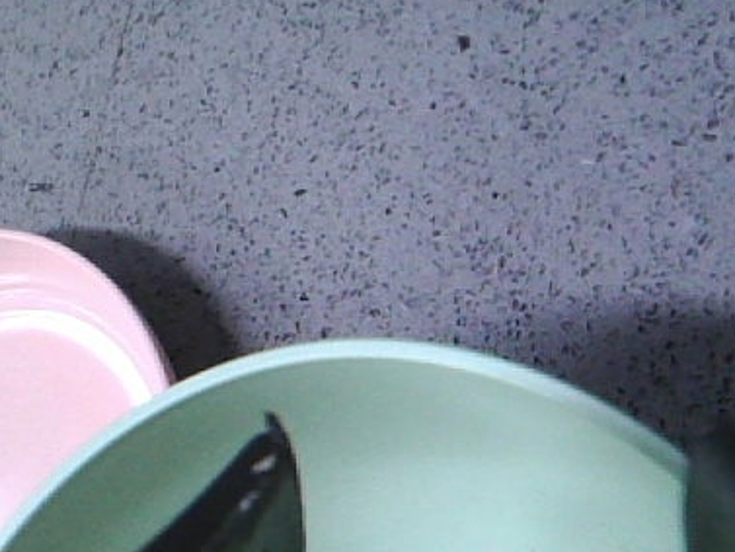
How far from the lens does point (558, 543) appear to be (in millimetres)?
206

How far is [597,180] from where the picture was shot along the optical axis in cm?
26.2

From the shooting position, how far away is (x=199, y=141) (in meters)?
0.338

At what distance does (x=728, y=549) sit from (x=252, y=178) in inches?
9.75

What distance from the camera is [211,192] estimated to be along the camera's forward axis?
1.079ft

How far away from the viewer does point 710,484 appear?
9.8 centimetres

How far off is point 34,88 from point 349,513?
0.244 m

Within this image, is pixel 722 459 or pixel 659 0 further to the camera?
pixel 659 0

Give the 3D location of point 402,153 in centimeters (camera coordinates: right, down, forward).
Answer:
(1.1, -3.8, 29.6)

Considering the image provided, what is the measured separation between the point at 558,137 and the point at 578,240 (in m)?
0.033

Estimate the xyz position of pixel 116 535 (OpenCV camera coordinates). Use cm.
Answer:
(-5.4, 5.6, 22.0)

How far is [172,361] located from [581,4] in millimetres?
170

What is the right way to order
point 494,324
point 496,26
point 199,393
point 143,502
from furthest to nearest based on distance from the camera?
point 496,26, point 494,324, point 143,502, point 199,393

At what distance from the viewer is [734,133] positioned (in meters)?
0.246

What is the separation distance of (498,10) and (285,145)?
8.3 centimetres

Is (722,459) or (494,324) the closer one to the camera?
(722,459)

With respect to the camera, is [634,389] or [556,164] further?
[556,164]

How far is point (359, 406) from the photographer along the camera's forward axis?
190 millimetres

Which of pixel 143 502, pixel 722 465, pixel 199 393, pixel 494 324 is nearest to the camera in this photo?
pixel 722 465

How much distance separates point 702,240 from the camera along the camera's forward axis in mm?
243

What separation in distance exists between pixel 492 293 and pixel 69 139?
185 millimetres

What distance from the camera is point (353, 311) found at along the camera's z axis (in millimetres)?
289

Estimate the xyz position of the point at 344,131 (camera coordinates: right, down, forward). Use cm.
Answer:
(-0.8, -4.7, 30.9)
